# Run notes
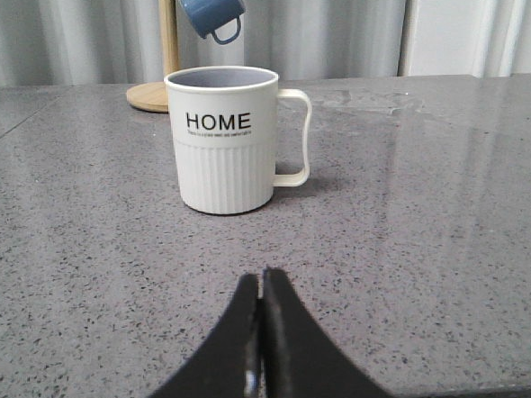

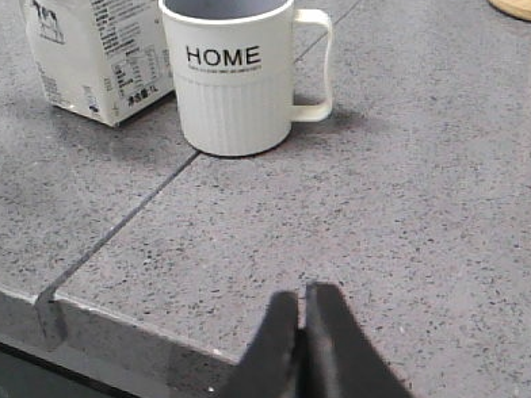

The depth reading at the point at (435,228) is 37.3 cm.
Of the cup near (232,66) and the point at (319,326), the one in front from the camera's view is the point at (319,326).
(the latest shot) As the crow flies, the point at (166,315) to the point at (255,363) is 25.0 cm.
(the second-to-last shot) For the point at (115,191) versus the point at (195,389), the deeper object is the point at (115,191).
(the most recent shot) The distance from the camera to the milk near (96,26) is 42.8 cm.
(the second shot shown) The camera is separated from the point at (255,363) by 9.0 cm.
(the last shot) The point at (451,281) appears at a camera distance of 34.0 cm.
